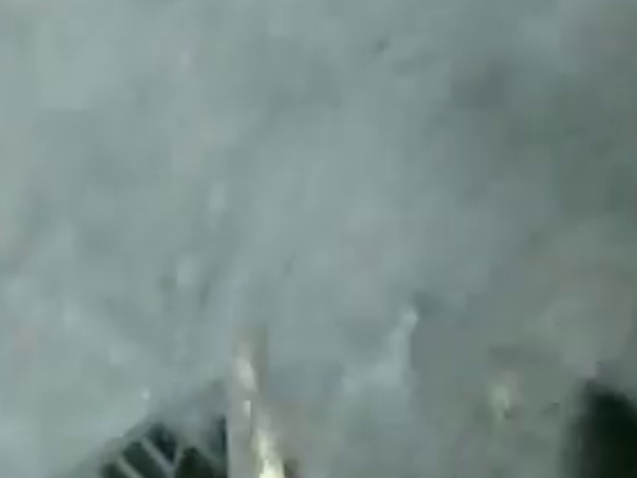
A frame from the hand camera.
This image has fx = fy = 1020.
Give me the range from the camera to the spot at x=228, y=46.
20.1cm
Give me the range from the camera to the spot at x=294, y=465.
23.0cm
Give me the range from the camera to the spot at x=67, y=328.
21.6cm
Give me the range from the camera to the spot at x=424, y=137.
21.0cm
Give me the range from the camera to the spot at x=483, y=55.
20.7cm
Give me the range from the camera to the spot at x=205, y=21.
20.0cm
